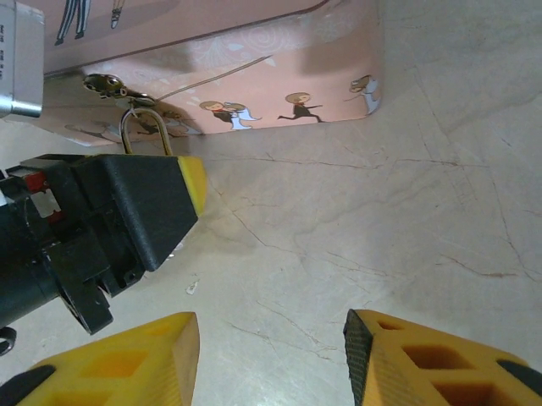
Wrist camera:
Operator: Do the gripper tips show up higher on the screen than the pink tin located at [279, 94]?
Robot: nope
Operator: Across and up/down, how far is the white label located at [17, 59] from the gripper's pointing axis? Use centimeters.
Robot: 9.6 left, 6.6 up
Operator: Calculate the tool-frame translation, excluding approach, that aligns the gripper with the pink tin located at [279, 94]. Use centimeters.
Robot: 0.4 right, 4.9 up
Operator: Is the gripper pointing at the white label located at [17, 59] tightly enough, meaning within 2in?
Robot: nope
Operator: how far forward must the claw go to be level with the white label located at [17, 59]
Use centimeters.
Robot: 6.8
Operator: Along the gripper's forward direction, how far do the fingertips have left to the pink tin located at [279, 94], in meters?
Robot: 0.101
